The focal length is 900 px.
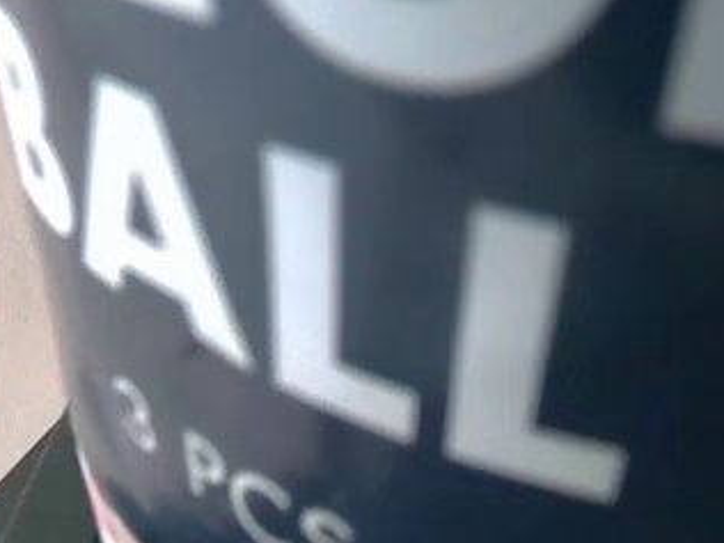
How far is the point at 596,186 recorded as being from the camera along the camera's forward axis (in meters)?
0.04

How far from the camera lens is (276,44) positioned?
4.2 cm

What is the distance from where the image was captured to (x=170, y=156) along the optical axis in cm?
4.7

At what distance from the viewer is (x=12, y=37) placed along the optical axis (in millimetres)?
50

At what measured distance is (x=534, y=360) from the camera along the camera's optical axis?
44mm

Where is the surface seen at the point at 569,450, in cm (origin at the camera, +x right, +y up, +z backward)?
(1.1, -0.9, -4.5)

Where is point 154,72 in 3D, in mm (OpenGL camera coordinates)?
(-10, 10, -45)

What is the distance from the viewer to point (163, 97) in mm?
45

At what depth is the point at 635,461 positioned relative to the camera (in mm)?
45

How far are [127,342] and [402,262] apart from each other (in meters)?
0.02

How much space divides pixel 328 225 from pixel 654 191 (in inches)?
0.61

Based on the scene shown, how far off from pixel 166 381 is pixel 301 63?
0.02m

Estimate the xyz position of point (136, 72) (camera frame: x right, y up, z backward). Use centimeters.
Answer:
(-1.1, 1.0, -4.5)

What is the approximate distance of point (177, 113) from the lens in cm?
4.5

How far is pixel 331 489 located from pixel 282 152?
20 mm

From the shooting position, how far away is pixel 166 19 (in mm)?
43
